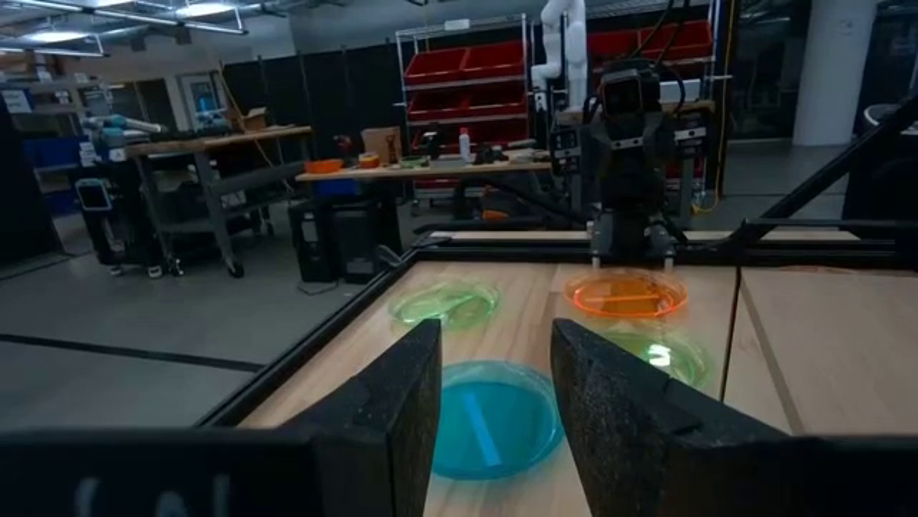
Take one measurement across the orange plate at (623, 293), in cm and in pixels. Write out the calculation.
Physical size ≈ 15.8 cm
Opposite edges: (564, 293), (686, 293)
Size in the image = 686 - 564 = 122 px
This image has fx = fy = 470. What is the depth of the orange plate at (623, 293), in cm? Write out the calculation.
Depth = focal length × physical size / size in the image = 470 × 15.8 / 122 = 60.9 cm
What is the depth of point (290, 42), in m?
5.069
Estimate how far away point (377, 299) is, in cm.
70.1
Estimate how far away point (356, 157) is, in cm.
371.2
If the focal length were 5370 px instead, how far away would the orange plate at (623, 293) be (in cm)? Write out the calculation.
Depth = focal length × physical size / size in the image = 5370 × 15.8 / 122 = 695.5 cm
